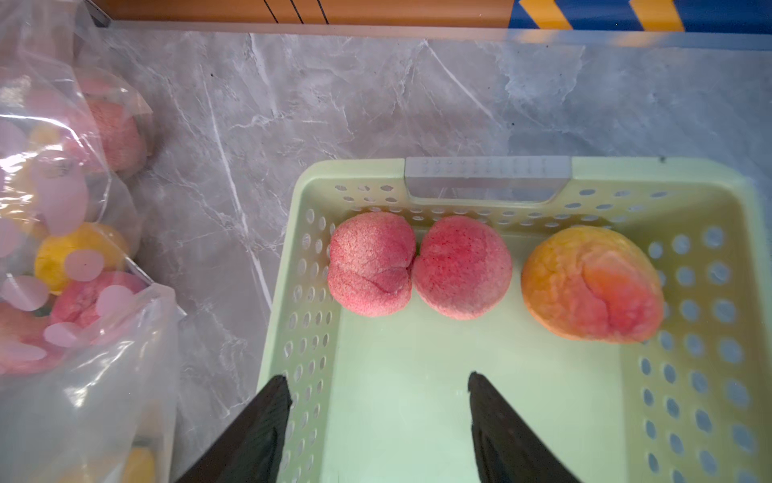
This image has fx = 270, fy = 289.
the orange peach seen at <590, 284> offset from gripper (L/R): Right by 10 cm.
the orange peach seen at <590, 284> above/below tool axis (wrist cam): Up by 1 cm.
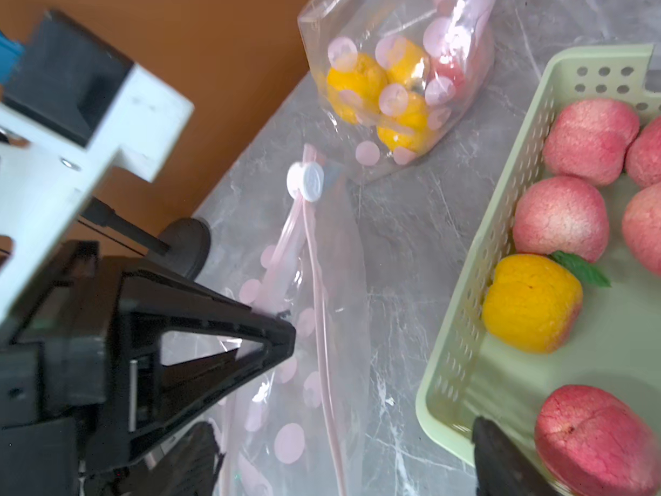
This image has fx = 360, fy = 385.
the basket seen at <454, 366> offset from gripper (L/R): Right by 8 cm.
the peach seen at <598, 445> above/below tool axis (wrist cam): Down by 10 cm.
